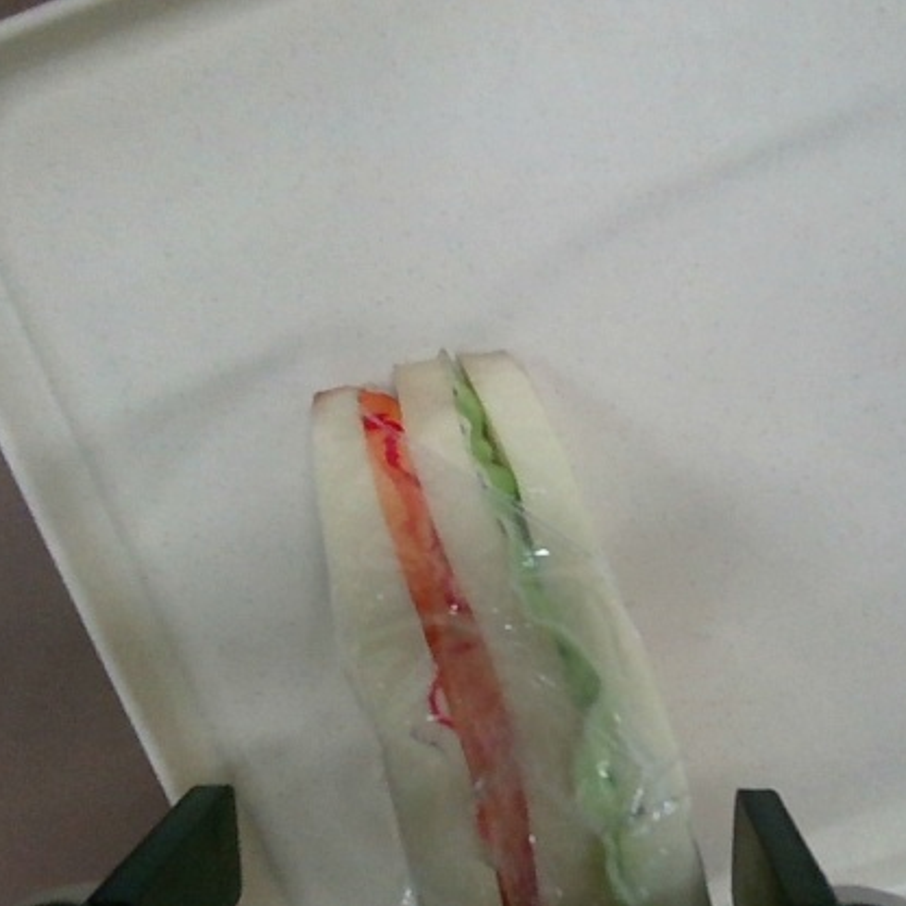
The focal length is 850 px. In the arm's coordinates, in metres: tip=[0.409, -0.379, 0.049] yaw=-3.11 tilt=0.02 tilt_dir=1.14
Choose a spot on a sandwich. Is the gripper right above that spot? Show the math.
Sandwich: pixel (504, 719)
Where the gripper would land: (492, 802)
Error right in the image ≈ 0.005 m
Error up in the image ≈ 0.024 m
Image right, in the arm's axes = (cos(yaw), sin(yaw)) = (cos(-3.11), sin(-3.11)) = (-1.000, -0.032)
Image up, in the arm's axes = (-sin(yaw), cos(yaw)) = (0.032, -1.000)
Move = error right · image right + error up · image up = 0.005 · (-1.000, -0.032) + 0.024 · (0.032, -1.000) = (-0.004, -0.024) m
Target = tip + move = (0.409, -0.379) + (-0.004, -0.024) = (0.405, -0.403) m
Length of the move = √((-0.004)² + (-0.024)²) = 0.024 m
Lined up (within 0.02 m)? 0.024 ≥ 0.02, so no
